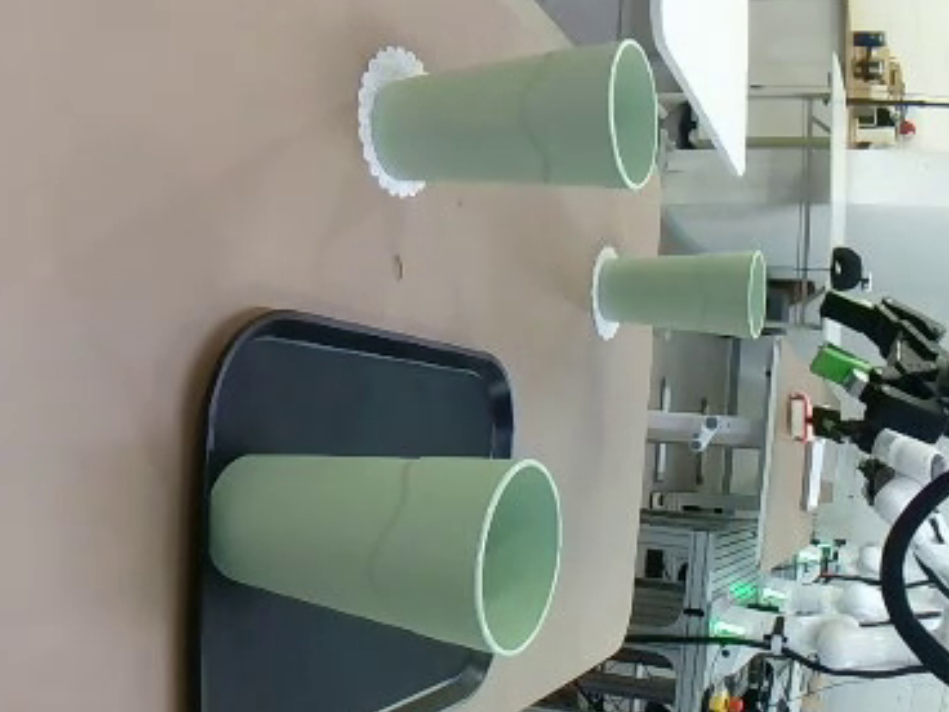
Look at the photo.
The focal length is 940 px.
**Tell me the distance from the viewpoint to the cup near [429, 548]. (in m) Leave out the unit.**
0.375

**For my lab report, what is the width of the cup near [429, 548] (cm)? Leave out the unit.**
7.1

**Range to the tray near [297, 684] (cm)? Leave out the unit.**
52.2

